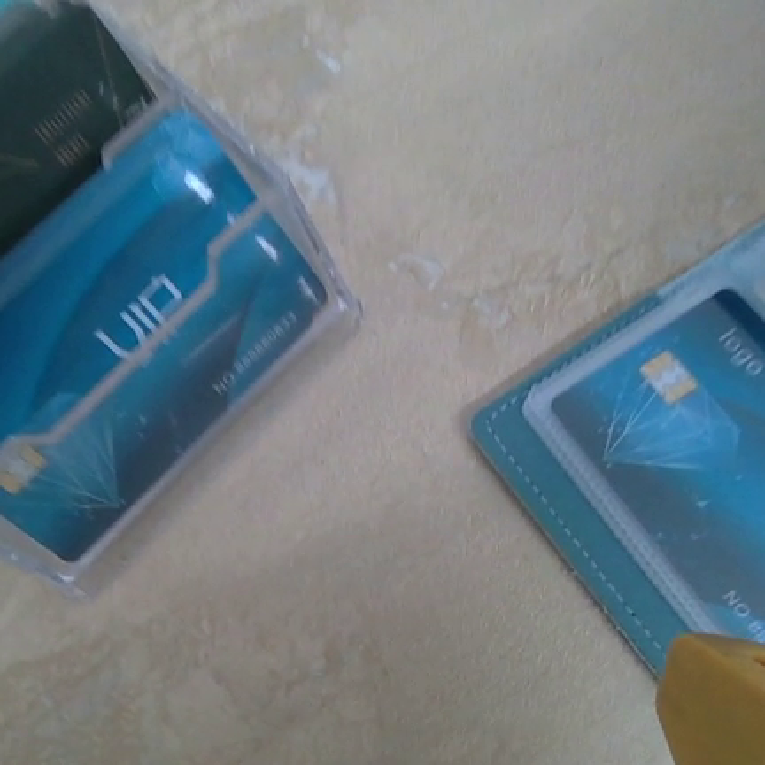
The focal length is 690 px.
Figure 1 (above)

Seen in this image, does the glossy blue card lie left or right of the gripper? Left.
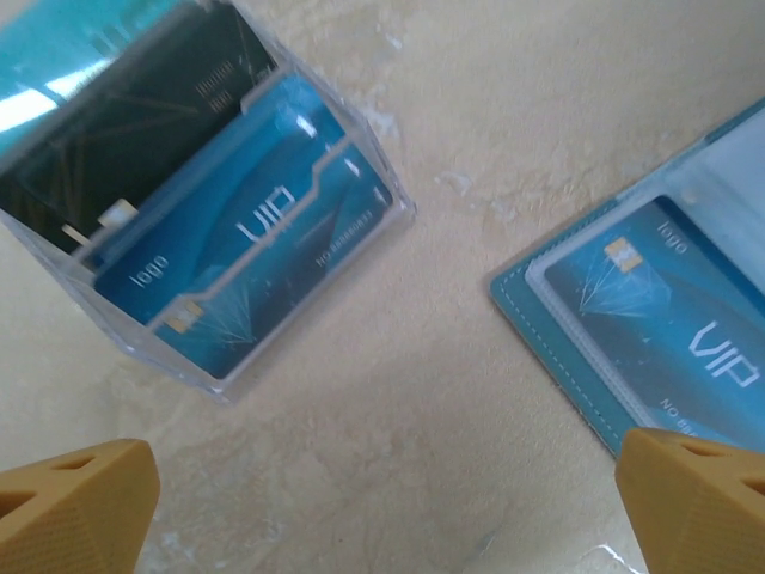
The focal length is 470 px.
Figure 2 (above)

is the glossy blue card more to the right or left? Left.
